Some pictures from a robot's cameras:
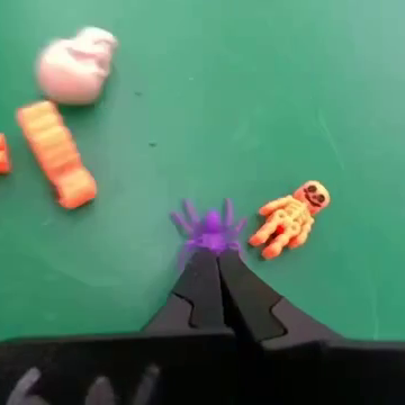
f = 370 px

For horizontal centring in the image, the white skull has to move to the right.
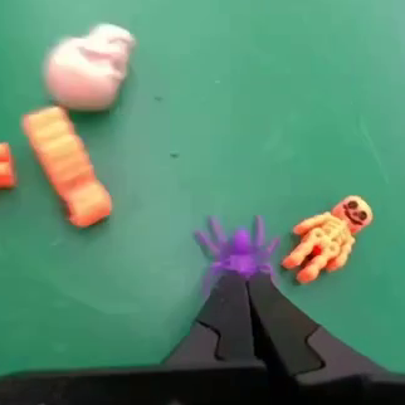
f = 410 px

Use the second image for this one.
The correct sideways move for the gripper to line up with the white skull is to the left.
